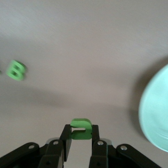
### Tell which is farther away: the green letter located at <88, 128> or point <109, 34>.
Point <109, 34>, I'd say.

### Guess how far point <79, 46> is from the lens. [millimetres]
It's roughly 237 mm from the lens.

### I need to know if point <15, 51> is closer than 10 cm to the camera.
no

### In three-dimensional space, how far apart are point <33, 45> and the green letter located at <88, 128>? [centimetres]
Looks like 17.2 cm.

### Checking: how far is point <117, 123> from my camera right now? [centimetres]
Roughly 27.1 cm from the viewpoint.

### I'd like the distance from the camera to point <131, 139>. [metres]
That's 0.280 m.

